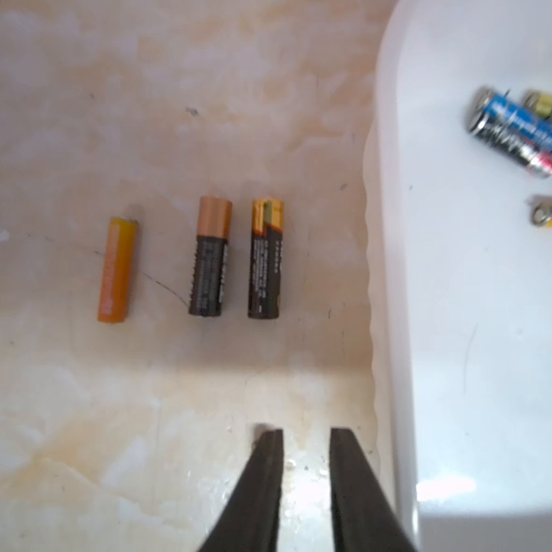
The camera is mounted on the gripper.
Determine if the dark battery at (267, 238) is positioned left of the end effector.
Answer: Yes.
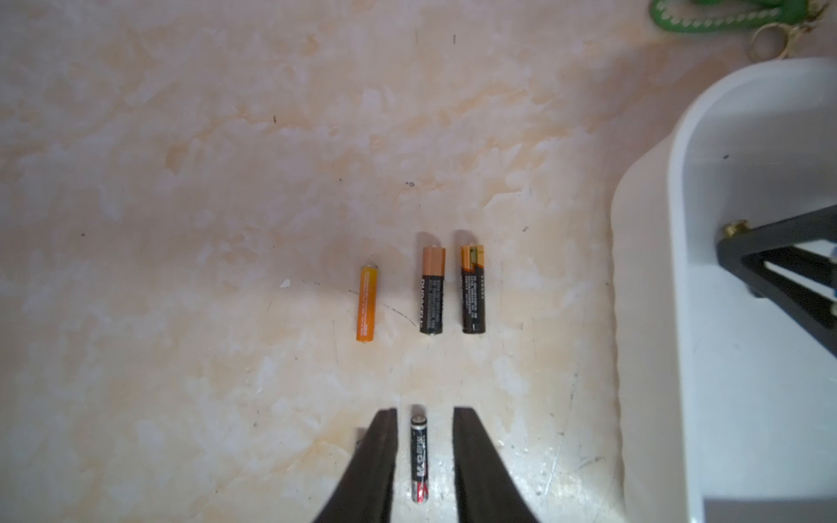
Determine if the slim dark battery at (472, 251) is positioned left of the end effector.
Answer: No.
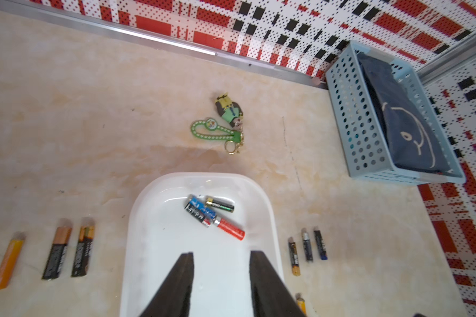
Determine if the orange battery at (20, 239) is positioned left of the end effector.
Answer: Yes.
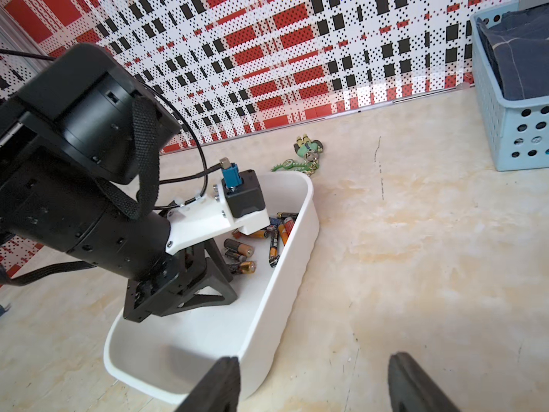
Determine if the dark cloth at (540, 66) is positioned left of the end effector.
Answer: No.
